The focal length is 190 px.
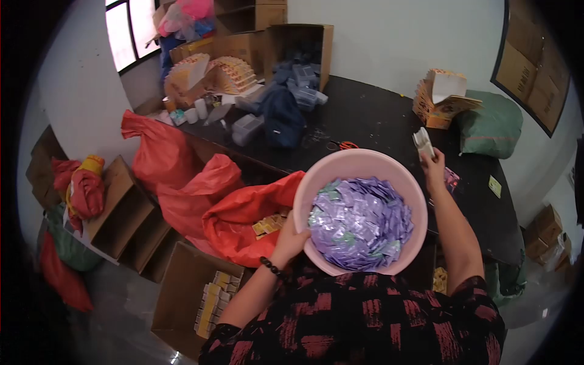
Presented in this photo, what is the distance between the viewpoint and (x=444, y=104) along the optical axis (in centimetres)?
70.5

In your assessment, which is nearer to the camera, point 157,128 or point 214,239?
point 214,239

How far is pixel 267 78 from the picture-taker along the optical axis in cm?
96.4

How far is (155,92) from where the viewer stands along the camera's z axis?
1626mm

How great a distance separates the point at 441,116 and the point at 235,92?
1.286 metres

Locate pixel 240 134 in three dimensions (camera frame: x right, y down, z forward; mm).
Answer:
(-270, -201, 739)

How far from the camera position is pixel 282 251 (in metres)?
0.362

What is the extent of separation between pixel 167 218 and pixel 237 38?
126.2 centimetres

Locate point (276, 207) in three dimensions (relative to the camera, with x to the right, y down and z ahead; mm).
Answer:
(-121, 109, 792)

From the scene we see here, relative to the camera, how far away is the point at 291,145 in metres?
0.714

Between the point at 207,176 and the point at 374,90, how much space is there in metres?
1.286

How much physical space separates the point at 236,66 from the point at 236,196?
957mm

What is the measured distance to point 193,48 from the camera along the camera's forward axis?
1020 mm

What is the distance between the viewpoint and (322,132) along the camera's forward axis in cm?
81.5

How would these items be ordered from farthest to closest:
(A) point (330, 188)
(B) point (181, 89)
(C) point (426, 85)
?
(B) point (181, 89), (C) point (426, 85), (A) point (330, 188)

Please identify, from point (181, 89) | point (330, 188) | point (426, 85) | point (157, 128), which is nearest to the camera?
point (330, 188)

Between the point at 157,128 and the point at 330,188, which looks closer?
the point at 330,188

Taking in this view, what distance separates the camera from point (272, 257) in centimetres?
36.0

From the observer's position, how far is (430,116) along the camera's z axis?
82.9cm

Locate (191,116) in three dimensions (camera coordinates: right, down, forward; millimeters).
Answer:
(-662, -379, 901)

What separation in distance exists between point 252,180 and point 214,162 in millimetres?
793

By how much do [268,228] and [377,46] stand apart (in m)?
1.747
